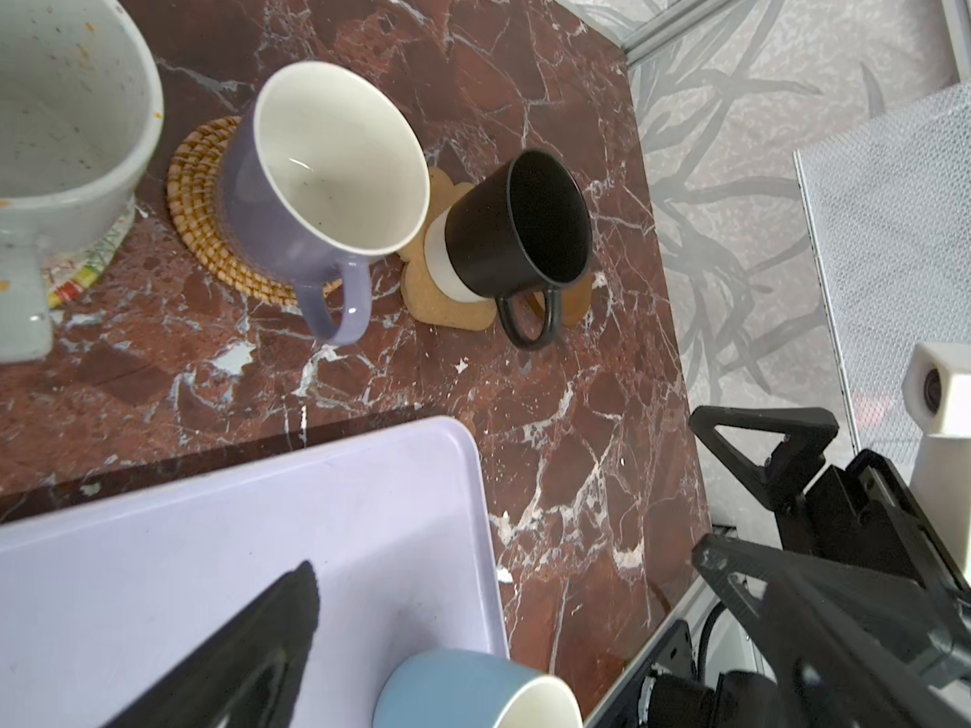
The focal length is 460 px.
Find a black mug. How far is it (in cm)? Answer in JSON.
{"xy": [510, 239], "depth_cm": 28.3}
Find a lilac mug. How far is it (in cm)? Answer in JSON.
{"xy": [323, 185], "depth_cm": 29.2}
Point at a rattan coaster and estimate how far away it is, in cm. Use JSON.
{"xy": [195, 162], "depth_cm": 25.0}
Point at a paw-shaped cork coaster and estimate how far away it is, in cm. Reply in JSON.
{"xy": [433, 307], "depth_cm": 35.1}
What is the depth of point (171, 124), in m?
0.248
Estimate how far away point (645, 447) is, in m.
0.562
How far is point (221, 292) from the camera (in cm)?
25.4
